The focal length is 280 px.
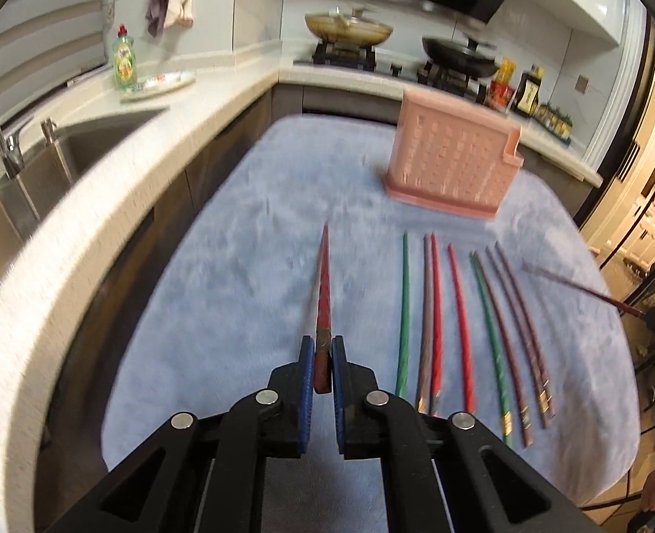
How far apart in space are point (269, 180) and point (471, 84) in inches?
40.64

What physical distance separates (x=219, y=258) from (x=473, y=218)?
34.3cm

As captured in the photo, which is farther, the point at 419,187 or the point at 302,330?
the point at 419,187

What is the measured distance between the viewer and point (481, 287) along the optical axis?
28.1 centimetres

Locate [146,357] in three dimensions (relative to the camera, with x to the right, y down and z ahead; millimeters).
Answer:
(-157, 78, 194)

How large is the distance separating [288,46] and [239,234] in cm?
122.6

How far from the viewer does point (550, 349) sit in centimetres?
23.3

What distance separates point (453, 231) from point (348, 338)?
0.700 feet

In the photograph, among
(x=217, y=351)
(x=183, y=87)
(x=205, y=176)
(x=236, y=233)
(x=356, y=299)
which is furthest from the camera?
(x=183, y=87)

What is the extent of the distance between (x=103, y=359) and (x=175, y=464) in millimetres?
277

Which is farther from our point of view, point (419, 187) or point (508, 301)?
point (419, 187)

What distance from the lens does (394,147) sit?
1.131ft

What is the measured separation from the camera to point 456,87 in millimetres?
803

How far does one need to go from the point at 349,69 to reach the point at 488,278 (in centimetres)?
76.3

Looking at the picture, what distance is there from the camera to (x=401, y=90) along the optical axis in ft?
2.143

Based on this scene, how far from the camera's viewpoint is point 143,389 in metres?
0.175

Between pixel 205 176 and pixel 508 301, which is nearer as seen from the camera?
pixel 508 301

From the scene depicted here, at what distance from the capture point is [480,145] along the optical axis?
0.936 ft

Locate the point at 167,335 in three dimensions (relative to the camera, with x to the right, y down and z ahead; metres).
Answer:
(-0.141, 0.060, 0.209)

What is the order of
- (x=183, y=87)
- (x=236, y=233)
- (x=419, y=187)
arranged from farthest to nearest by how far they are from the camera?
(x=183, y=87) > (x=419, y=187) > (x=236, y=233)

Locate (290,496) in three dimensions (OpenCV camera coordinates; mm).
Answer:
(-25, 160, 143)

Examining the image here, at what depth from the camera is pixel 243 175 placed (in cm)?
37.0

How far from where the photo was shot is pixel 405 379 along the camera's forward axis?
21.0 cm
